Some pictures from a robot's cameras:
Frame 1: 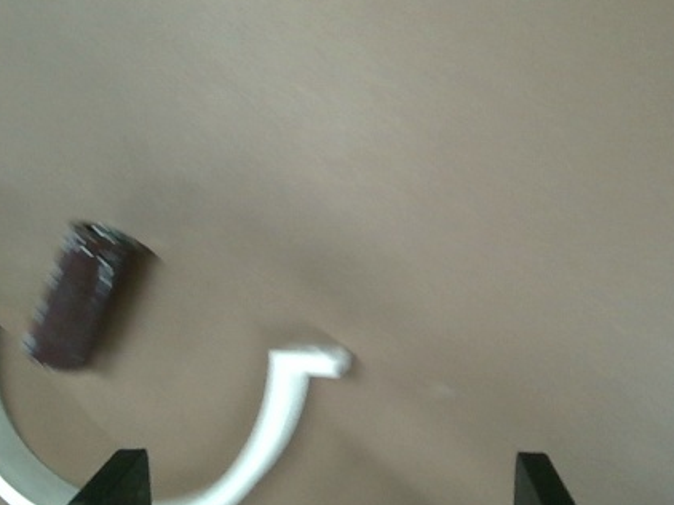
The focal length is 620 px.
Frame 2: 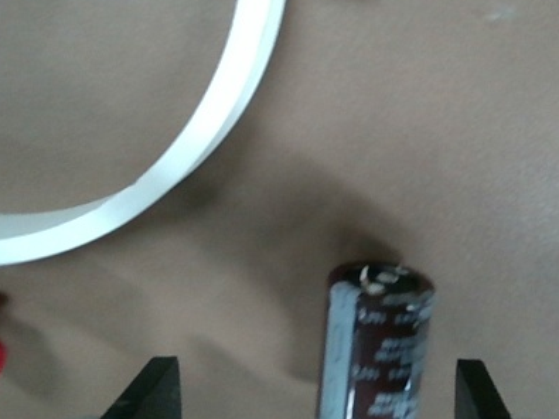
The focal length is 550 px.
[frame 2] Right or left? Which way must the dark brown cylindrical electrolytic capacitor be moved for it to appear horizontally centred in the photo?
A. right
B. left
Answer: B
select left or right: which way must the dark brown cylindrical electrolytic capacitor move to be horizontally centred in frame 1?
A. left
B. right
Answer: B
